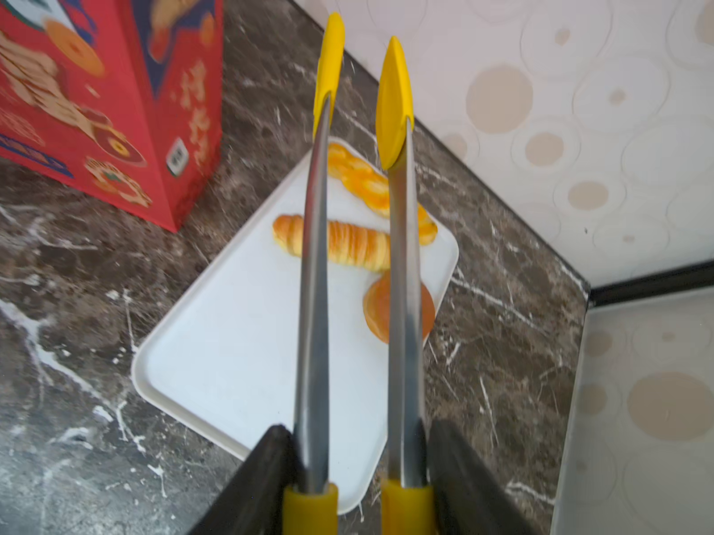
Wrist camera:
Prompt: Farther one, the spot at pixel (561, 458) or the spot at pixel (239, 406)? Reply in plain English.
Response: The spot at pixel (561, 458) is further.

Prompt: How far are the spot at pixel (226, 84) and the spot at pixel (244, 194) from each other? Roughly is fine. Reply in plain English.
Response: They're about 157mm apart.

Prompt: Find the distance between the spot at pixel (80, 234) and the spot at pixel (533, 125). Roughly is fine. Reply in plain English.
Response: ~629mm

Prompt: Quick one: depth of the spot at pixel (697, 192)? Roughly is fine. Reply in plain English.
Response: Its depth is about 434mm.

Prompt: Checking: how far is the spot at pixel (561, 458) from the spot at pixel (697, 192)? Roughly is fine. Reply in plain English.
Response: Around 422mm, point to point.

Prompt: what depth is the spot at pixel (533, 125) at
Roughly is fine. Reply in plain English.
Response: 490mm.

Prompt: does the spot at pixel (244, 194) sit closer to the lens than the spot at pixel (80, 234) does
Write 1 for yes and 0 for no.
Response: 0

